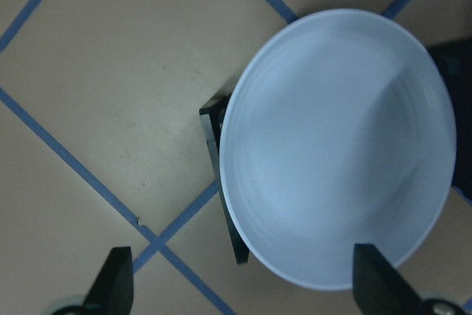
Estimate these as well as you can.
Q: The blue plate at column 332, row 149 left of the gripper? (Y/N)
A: N
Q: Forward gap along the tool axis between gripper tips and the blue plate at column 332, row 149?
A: Approx. 14.9 centimetres.
